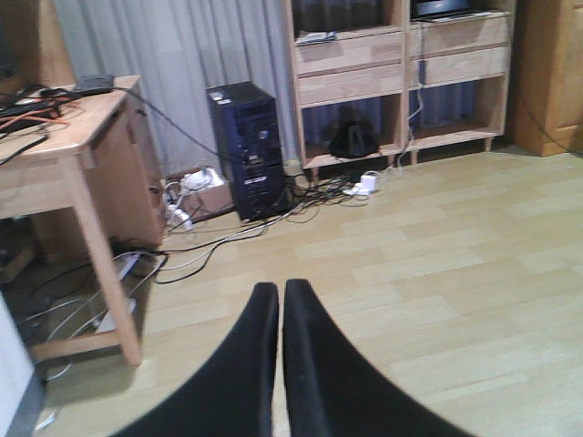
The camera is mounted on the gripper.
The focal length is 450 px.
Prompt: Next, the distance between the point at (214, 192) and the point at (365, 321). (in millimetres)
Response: Best guess: 1091 mm.

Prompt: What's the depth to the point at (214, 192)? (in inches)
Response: It's 89 in away.

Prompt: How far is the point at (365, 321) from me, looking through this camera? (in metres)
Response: Looks like 1.48 m.

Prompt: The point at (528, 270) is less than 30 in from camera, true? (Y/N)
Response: N

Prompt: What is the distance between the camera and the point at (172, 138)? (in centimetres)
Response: Close to 270 cm.

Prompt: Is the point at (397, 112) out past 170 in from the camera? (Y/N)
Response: N

